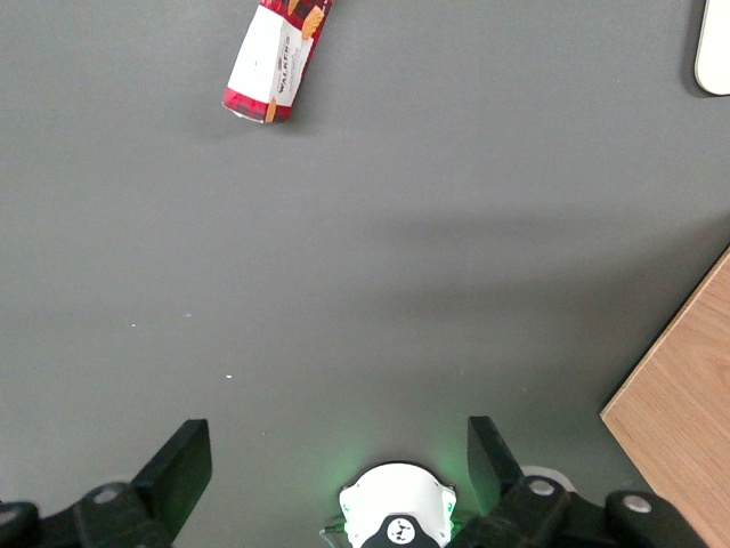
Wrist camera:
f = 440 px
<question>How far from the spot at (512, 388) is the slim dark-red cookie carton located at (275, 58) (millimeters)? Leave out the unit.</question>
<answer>522</answer>
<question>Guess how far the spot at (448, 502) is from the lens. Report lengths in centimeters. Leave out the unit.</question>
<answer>70.6</answer>
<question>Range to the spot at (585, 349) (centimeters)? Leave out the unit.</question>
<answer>61.4</answer>
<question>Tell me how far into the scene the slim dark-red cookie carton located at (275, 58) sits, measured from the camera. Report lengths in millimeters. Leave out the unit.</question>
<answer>395</answer>
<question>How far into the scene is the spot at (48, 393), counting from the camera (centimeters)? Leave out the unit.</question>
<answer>65.5</answer>
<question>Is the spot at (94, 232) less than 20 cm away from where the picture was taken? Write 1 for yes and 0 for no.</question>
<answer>0</answer>
